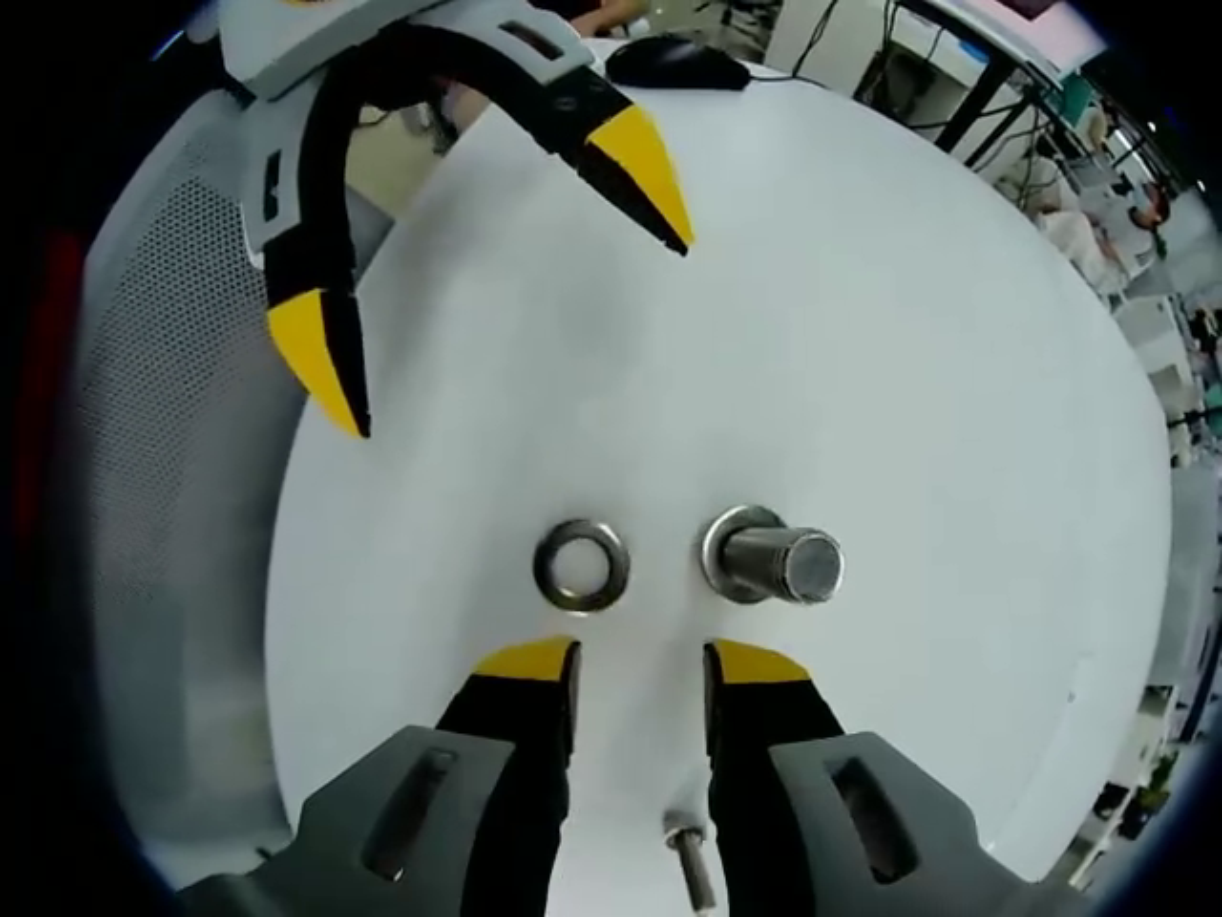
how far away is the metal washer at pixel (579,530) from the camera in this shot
15.0 centimetres

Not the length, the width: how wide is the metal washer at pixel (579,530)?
3.6 centimetres

